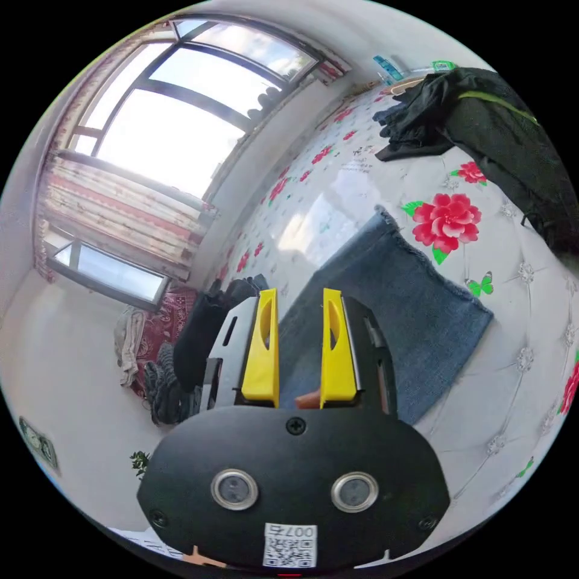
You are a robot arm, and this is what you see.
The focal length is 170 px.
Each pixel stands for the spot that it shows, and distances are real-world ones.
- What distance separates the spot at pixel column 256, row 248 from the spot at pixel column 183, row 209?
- 1.11 metres
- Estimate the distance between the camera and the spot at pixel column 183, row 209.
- 1.48 metres
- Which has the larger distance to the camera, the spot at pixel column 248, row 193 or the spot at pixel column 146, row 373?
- The spot at pixel column 248, row 193
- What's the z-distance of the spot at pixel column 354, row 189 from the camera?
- 0.58 metres
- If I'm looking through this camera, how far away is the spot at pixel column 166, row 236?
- 1.63 metres
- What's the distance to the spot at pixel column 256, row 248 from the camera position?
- 1.18 metres
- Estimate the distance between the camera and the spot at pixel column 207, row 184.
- 1.51 metres
